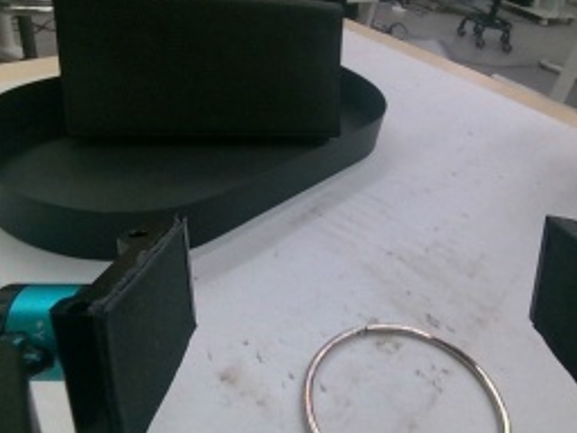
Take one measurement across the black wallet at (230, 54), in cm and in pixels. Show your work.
Actual span ≈ 18.2 cm
Edges: (59, 54), (339, 54)
Span in the image = 339 - 59 = 280 px
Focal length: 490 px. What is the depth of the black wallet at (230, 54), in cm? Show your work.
Distance from the camera = focal length · actual span / span in the image = 490 · 18.2 / 280 = 31.9 cm
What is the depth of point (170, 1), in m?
0.303
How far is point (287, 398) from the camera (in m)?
0.194
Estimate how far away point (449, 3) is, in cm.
378.5
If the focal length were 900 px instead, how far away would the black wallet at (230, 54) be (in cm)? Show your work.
Distance from the camera = focal length · actual span / span in the image = 900 · 18.2 / 280 = 58.5 cm
